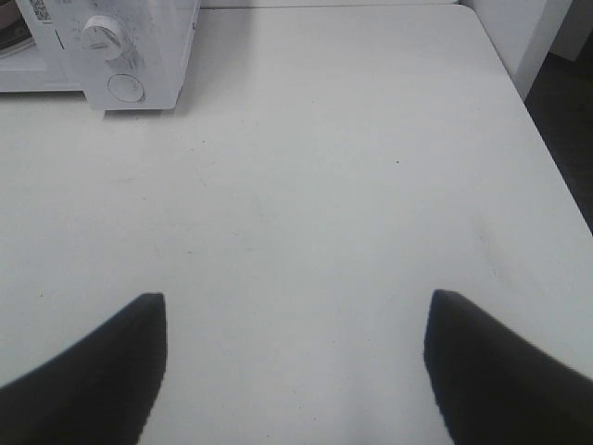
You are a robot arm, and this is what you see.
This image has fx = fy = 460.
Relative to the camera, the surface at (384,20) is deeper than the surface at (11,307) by 28.6 cm.
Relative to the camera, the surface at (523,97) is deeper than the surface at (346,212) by 16.2 cm.
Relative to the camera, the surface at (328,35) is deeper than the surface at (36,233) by 21.4 cm.
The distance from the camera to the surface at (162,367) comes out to 11.3 cm.
